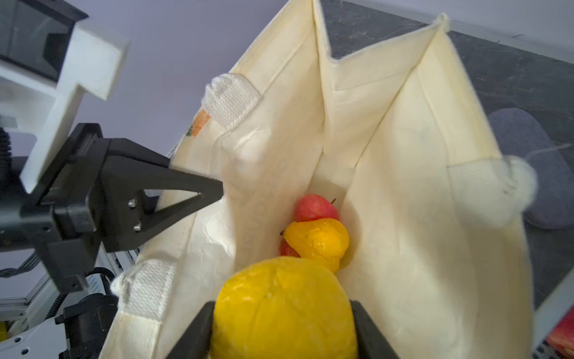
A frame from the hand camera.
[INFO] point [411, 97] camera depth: 18.2 centimetres
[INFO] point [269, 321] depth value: 7.7 centimetres
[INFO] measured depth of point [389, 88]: 18.6 centimetres
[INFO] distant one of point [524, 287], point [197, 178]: point [197, 178]
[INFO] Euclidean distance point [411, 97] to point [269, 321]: 17.5 centimetres
